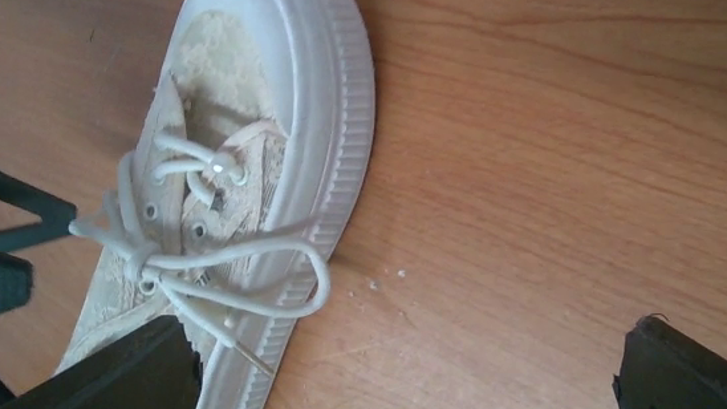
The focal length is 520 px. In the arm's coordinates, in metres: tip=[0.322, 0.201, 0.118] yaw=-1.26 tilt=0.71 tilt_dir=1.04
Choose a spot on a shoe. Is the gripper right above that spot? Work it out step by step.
Shoe: pixel (230, 207)
Going straight down, the gripper lands at: (553, 269)
Gap right in the picture ≈ -0.115 m
Gap up in the picture ≈ 0.020 m
Picture right, in the arm's axes = (cos(yaw), sin(yaw)) = (cos(-1.26), sin(-1.26)) = (0.306, -0.952)
Picture up, in the arm's axes = (-sin(yaw), cos(yaw)) = (0.952, 0.306)
Move = gap right × picture right + gap up × picture up = -0.115 × (0.306, -0.952) + 0.020 × (0.952, 0.306) = (-0.016, 0.116) m
Goal = tip + move = (0.322, 0.201) + (-0.016, 0.116) = (0.306, 0.317) m
Length of the move = √((-0.016)² + 0.116²) = 0.117 m
Lined up (within 0.02 m)? 0.117 ≥ 0.02, so no
